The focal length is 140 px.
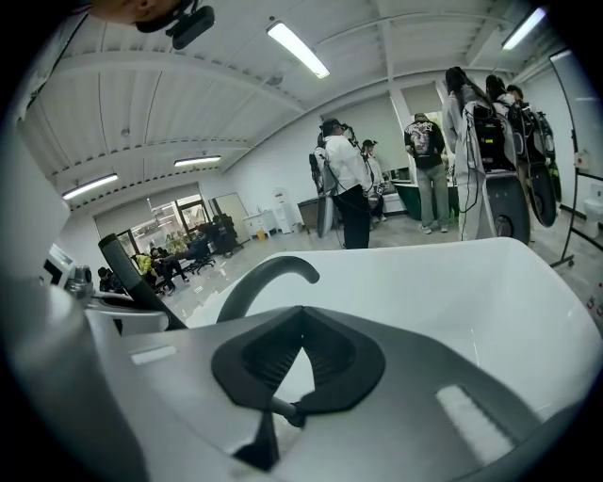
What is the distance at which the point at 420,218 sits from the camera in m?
2.058

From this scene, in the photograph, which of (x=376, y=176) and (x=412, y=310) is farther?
(x=376, y=176)

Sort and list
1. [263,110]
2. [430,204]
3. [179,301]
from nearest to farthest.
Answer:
[430,204] → [179,301] → [263,110]

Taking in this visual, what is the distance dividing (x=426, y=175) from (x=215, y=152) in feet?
15.138

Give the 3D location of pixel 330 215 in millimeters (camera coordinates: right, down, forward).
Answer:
(229, -209, 1282)

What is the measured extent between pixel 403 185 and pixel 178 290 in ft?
15.260

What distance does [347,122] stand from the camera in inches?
98.61

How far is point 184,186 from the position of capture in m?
3.481

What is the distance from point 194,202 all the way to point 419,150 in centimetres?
543.9

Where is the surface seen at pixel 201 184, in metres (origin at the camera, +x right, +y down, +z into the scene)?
(-3.304, -1.717, 3.805)

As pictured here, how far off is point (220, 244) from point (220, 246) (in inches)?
2.14

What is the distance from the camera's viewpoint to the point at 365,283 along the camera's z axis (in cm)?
71.0

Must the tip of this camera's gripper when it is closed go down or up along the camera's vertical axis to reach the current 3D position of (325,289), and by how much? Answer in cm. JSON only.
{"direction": "down", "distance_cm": 26.3}

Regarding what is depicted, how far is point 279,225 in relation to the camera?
405.8 centimetres

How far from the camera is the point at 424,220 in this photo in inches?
65.65

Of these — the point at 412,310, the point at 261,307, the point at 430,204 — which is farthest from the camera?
the point at 430,204

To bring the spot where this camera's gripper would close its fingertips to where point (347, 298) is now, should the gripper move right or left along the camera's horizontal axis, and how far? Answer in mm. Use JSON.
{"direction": "right", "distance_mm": 251}

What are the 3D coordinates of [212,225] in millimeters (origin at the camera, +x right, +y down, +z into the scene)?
(-2482, -334, 3435)

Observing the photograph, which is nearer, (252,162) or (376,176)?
(376,176)

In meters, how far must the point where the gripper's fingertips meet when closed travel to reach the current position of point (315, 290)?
0.822

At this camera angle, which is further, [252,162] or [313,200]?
[252,162]

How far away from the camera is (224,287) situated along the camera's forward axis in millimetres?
2004

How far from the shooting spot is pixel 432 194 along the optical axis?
4.927ft

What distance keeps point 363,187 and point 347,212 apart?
27.1 cm

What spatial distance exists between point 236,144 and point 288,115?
4.936 feet

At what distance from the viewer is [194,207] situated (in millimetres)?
3769

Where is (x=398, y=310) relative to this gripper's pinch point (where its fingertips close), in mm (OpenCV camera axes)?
(500, 331, 527)
